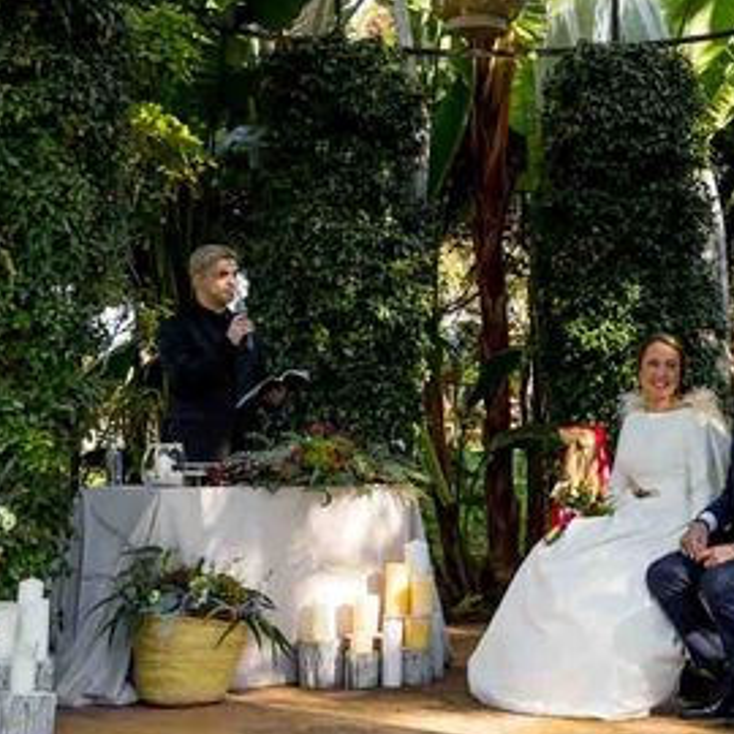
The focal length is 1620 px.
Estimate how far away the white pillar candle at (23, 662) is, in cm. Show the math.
Edge pixels: (26, 638), (21, 694)
True size ≈ 19.4 cm
Apparent size = √((26 − 21)² + (694 − 638)²) = 56 px
Depth = focal length × true size / apparent size = 1620 × 19.4 / 56 = 561.2 cm
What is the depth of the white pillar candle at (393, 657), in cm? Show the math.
Edge pixels: (392, 617), (392, 689)
True size ≈ 32.1 cm
Apparent size = 689 − 617 = 72 px
Depth = focal length × true size / apparent size = 1620 × 32.1 / 72 = 722.2 cm
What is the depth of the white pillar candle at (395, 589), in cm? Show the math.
Edge pixels: (395, 561), (395, 617)
True size ≈ 25.7 cm
Apparent size = 617 − 561 = 56 px
Depth = focal length × true size / apparent size = 1620 × 25.7 / 56 = 743.5 cm
